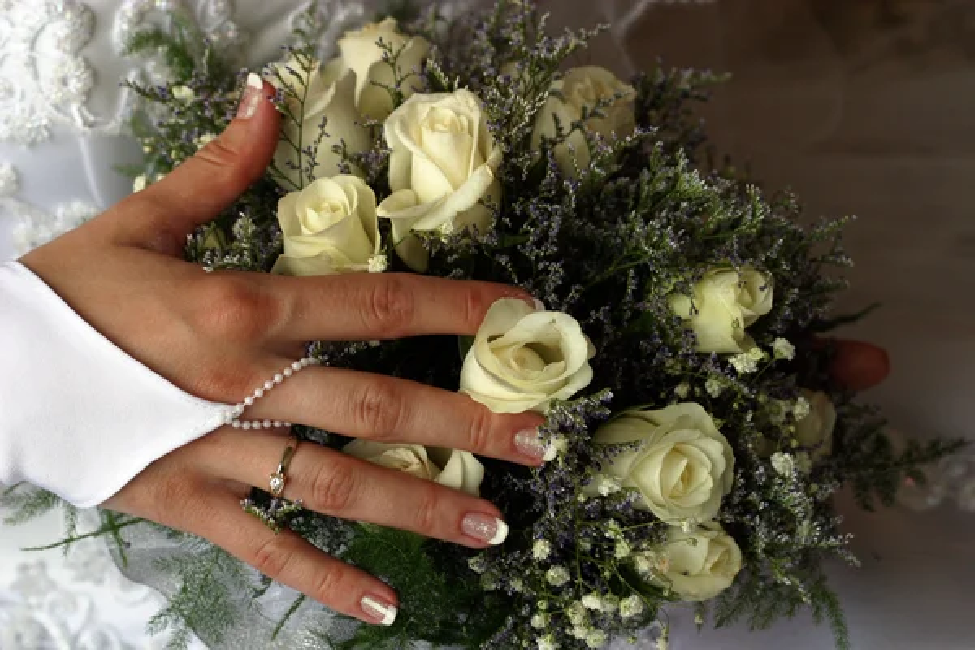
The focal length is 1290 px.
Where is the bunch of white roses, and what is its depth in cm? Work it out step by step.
Position in the image: (511, 325)
Opposite edges: (306, 62), (740, 569)
Size in the image = √((740 - 306)² + (569 - 62)²) = 667 px
Real size ≈ 19.6 cm
Distance from the camera = focal length · real size / size in the image = 1290 · 19.6 / 667 = 37.9 cm
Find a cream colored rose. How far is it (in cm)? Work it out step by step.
Position in the image: (439, 169)
Opposite edges: (421, 270), (452, 93)
Size in the image = √((452 - 421)² + (270 - 93)²) = 180 px
Real size ≈ 5.2 cm
Distance from the camera = focal length · real size / size in the image = 1290 · 5.2 / 180 = 37.3 cm
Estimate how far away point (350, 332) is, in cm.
37.5
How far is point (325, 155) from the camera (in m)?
0.405
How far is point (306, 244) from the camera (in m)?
0.379
